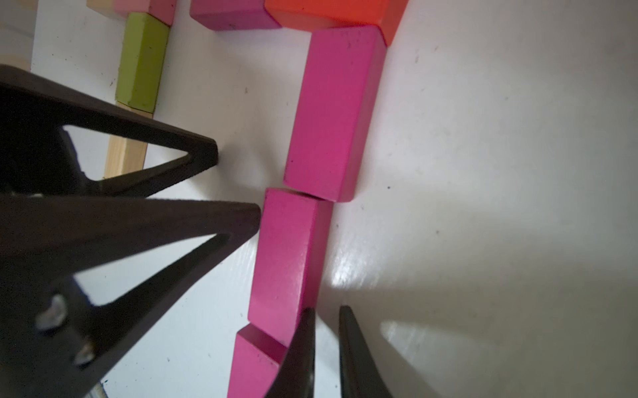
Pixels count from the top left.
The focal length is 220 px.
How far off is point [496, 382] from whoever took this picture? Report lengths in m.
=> 0.076
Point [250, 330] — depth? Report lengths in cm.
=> 11.0
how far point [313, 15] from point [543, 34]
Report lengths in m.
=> 0.078
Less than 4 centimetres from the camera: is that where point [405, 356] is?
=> no
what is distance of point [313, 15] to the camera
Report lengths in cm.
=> 9.0
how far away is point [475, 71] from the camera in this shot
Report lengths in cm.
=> 7.6
